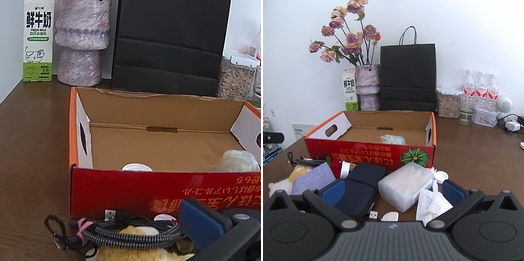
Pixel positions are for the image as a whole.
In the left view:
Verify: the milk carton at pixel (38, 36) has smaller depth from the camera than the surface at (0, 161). no
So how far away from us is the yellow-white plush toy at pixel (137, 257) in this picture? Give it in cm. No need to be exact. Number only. 21
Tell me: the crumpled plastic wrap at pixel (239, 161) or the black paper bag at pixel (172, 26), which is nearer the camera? crumpled plastic wrap
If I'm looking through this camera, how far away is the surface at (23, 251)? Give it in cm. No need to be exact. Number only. 25
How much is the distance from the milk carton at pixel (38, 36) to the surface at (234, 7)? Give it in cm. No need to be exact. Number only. 53
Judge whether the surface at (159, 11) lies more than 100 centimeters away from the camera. no
